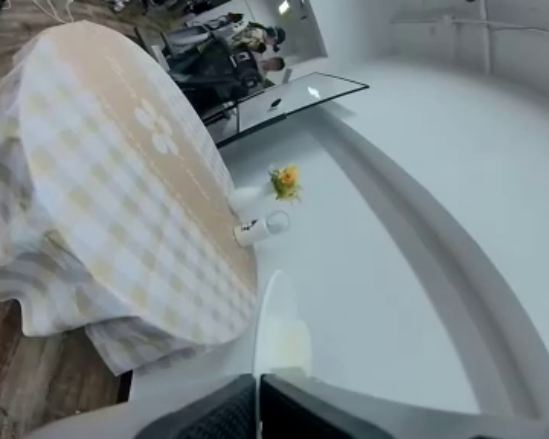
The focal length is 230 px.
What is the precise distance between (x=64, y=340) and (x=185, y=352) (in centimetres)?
67.4

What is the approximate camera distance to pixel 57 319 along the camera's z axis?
231mm

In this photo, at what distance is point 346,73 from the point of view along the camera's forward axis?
2.530 metres

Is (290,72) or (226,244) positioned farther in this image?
(290,72)

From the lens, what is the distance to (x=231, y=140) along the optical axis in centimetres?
146.7

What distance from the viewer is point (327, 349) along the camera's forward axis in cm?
64.7

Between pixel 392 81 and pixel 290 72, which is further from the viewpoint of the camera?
pixel 290 72

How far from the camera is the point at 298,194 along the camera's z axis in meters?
1.303

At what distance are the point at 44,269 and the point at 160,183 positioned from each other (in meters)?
0.304

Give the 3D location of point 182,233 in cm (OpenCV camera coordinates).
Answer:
(-20.7, 2.9, 49.1)

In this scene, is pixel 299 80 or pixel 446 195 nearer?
pixel 446 195

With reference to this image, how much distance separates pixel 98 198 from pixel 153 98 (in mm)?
475

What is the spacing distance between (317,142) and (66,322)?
175.3 centimetres

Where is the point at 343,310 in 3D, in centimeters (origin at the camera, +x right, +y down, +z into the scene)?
(24.1, 30.3, 73.0)

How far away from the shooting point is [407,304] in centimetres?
66.6

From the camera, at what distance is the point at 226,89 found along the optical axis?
169.3 cm

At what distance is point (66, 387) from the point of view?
50.7 cm

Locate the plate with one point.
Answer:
(278,326)
